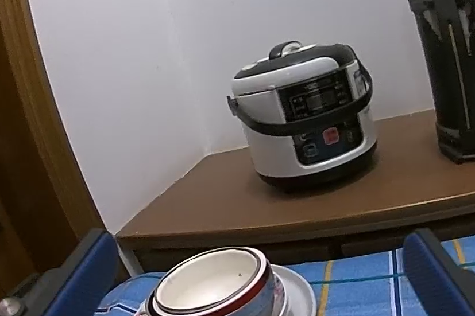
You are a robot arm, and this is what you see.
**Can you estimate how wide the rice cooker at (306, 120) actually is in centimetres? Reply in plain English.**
About 21.1 cm, judging by the image.

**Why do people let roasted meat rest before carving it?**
So it keeps its juices

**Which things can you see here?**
Rice cooker, bowls, plate, patterned cloth, dark container, wooden surface

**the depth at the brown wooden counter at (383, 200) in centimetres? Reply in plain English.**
Roughly 43.4 cm from the viewpoint.

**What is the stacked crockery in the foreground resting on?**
A blue patterned cloth

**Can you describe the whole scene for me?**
A white and black rice cooker sits on a brown surface against a pale wall, with a dark container off to the right. In front, some bowls and a white plate rest on a blue cloth with yellow and white lines. Dark blue gripper fingers show at the lower left and right edges.

